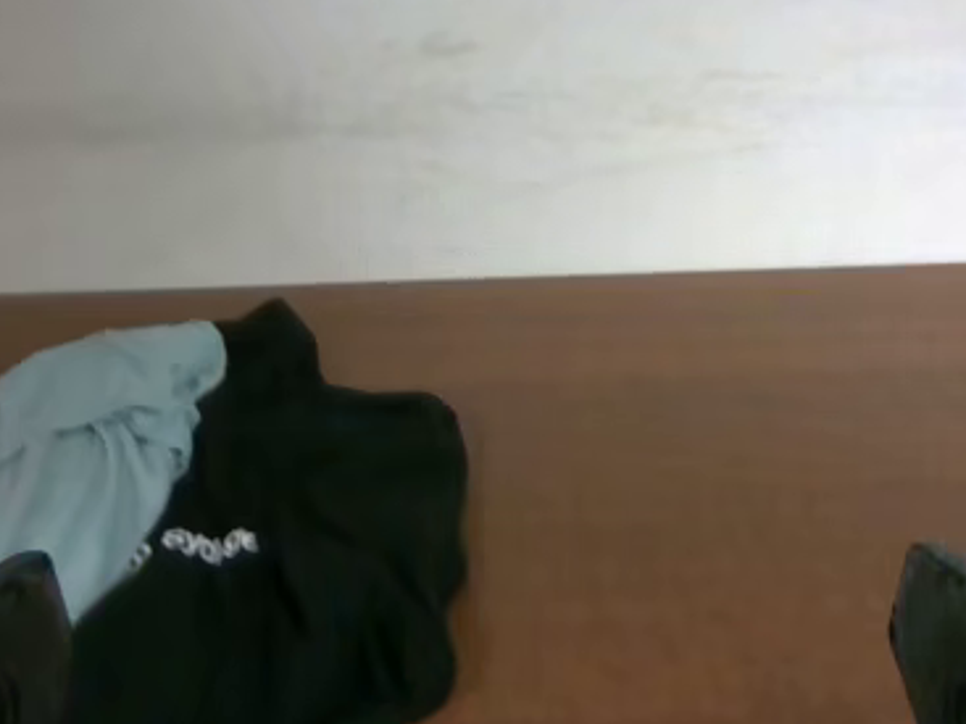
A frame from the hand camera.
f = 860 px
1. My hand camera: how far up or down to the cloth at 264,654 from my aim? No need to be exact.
Down by 17 cm.
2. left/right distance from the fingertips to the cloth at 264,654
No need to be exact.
Left by 8 cm.
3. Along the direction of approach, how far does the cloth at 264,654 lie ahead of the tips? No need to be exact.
14 cm.
